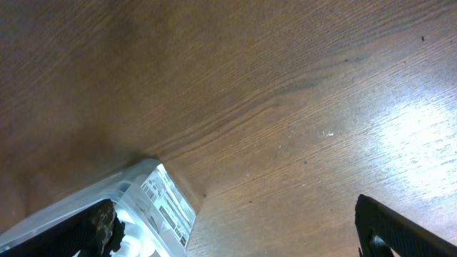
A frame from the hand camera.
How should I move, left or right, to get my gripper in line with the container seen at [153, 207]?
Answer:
left
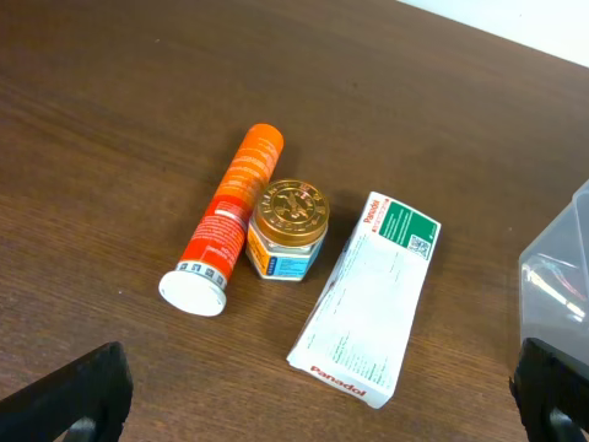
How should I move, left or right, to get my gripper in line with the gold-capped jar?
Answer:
left
